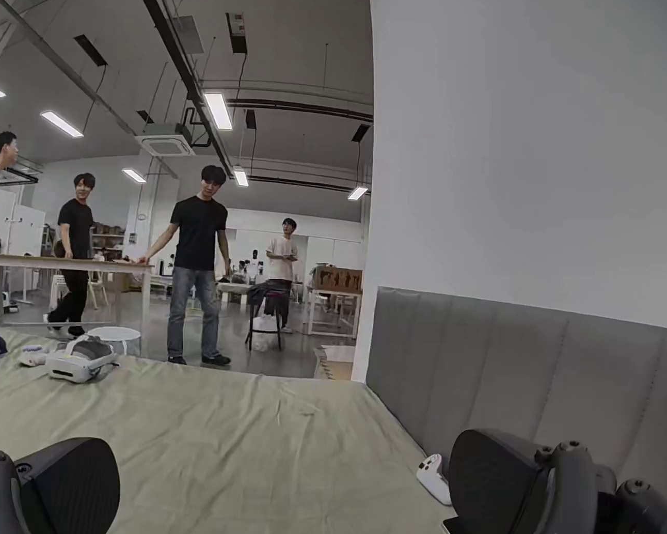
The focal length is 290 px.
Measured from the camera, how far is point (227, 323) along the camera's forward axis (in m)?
4.337

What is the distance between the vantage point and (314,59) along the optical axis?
5014 millimetres

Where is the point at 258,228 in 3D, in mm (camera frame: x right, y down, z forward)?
(-1890, -1001, 7280)

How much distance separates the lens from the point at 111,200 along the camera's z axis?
21.282ft

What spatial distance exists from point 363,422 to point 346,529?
402 mm

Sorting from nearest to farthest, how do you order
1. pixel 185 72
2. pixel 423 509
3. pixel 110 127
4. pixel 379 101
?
1. pixel 423 509
2. pixel 379 101
3. pixel 185 72
4. pixel 110 127

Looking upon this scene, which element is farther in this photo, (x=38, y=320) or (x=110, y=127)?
(x=110, y=127)

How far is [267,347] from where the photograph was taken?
309.5 cm

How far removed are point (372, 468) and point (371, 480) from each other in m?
0.044

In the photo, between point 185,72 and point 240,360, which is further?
point 185,72

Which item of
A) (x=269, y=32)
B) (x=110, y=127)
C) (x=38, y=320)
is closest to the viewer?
(x=38, y=320)

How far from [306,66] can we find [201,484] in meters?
6.639

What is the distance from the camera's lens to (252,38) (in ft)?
14.446

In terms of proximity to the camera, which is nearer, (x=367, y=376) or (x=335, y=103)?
(x=367, y=376)

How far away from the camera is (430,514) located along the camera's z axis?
1.225 feet

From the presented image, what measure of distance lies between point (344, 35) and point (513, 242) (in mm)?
5757

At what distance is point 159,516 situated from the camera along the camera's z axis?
267 mm

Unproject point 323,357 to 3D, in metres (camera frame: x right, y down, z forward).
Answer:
(-0.086, 0.963, 3.037)

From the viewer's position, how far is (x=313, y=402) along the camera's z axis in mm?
828

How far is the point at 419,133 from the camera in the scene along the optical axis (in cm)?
99.9

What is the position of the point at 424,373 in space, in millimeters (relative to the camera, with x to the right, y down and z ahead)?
(231, 255, 680)

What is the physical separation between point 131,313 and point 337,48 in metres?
6.085

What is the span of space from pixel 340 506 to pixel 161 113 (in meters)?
8.524
